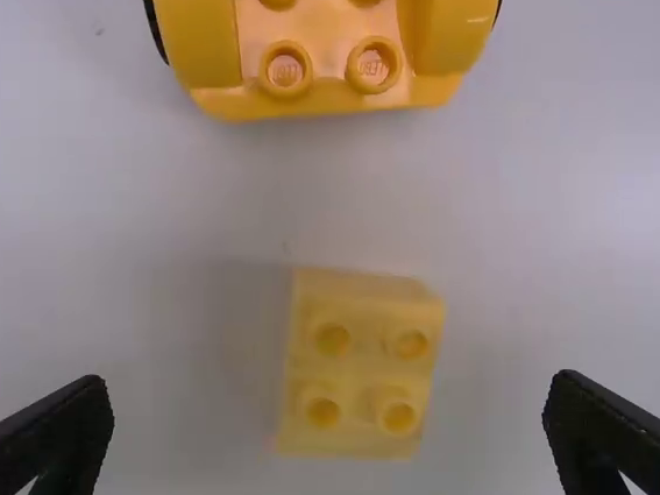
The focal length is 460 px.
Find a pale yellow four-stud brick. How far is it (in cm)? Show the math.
Pixel: (359, 366)
Endpoints: (351, 457), (370, 274)
Size in pixels = √((370 - 351)² + (457 - 274)²) = 184 px
Real size ≈ 4.1 cm
Depth = focal length × real size / size in pixels = 460 × 4.1 / 184 = 10.2 cm
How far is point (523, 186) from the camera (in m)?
0.11
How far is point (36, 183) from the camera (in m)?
0.10
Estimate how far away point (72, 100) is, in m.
0.10
